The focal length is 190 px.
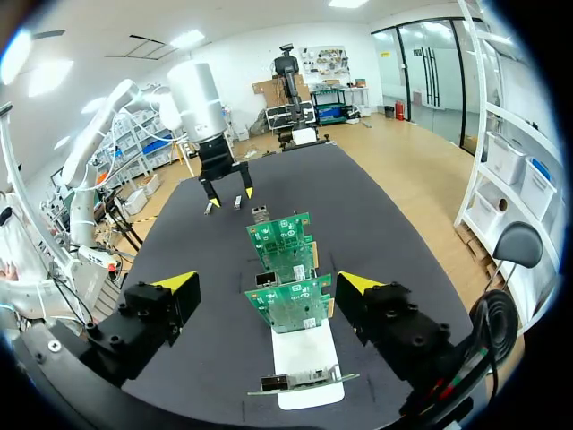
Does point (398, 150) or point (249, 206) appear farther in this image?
point (398, 150)

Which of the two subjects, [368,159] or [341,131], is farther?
[341,131]

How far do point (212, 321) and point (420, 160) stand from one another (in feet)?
8.423

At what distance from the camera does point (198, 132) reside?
35.9 cm

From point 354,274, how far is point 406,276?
88 millimetres

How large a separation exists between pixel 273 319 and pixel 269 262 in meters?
0.075

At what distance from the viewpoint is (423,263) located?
23.4 cm

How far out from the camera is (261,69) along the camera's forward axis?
2.903 m

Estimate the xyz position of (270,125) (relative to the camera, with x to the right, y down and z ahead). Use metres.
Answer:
(-0.068, -1.444, 3.059)

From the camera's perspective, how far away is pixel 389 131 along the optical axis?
268.6cm

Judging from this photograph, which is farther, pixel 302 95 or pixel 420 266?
pixel 302 95

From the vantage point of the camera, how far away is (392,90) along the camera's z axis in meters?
3.119

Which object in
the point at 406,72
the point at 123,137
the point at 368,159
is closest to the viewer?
the point at 368,159

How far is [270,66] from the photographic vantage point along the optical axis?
2.882 metres

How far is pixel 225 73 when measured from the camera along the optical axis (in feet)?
9.374

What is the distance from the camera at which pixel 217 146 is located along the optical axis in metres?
0.389

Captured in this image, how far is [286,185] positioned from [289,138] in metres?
2.139

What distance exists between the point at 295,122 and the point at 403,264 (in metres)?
2.281

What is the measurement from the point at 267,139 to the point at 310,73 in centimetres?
184.6

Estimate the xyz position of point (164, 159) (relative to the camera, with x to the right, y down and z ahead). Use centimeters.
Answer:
(-264.6, -120.2, 386.9)

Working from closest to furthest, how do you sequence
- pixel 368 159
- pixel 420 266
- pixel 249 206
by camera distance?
pixel 420 266 < pixel 249 206 < pixel 368 159

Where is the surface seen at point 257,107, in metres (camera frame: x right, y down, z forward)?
(-0.344, -2.008, 3.365)

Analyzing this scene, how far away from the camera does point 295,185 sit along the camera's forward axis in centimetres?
51.3
